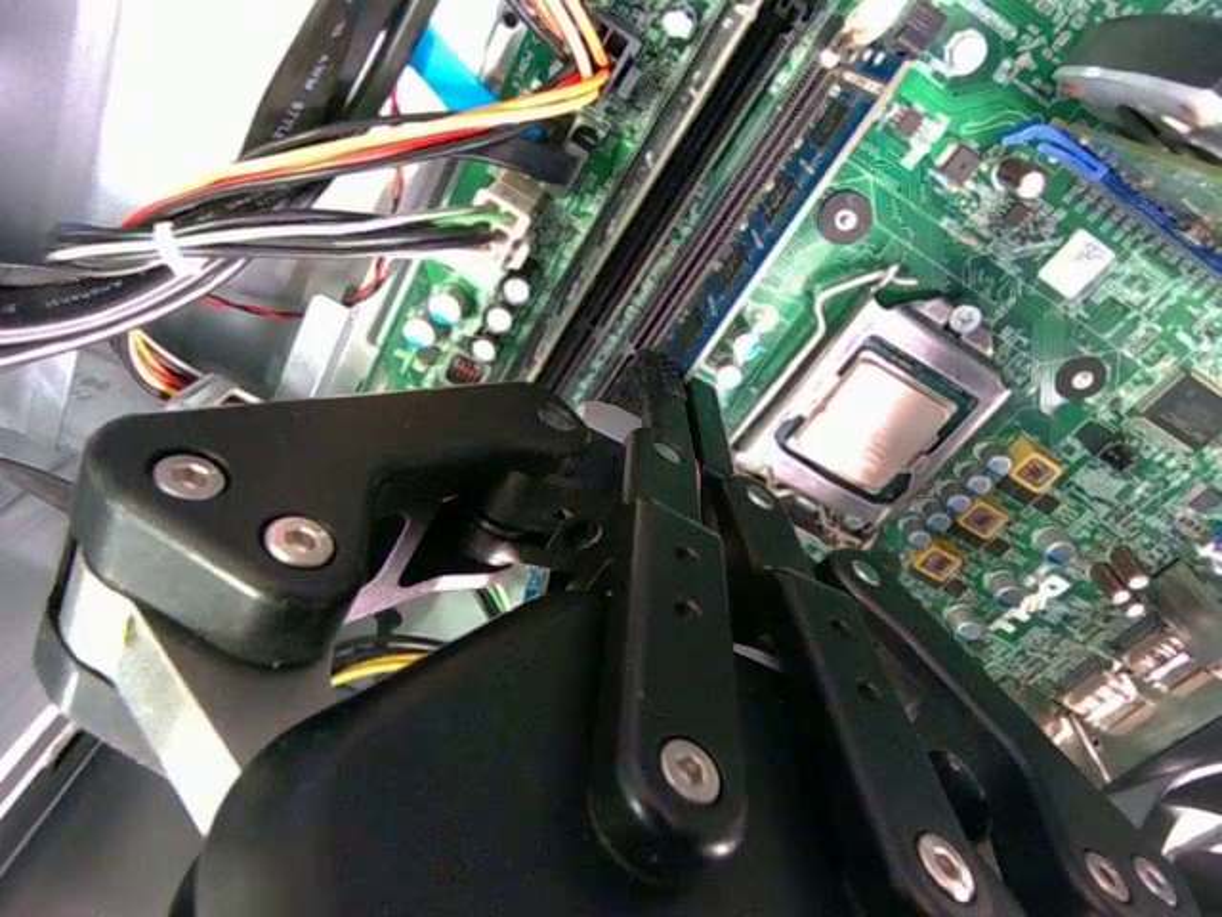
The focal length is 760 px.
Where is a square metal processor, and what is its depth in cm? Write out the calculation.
Position in the image: (881, 419)
Endpoints: (836, 476), (907, 375)
Span in the image = √((907 - 836)² + (476 - 375)²) = 123 px
Physical span ≈ 3.3 cm
Distance from the camera = focal length · physical span / span in the image = 760 · 3.3 / 123 = 20.4 cm
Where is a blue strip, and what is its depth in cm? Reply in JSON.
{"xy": [461, 90], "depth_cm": 12.7}
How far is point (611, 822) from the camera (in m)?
0.061
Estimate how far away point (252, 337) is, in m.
0.213
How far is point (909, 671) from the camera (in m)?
0.106
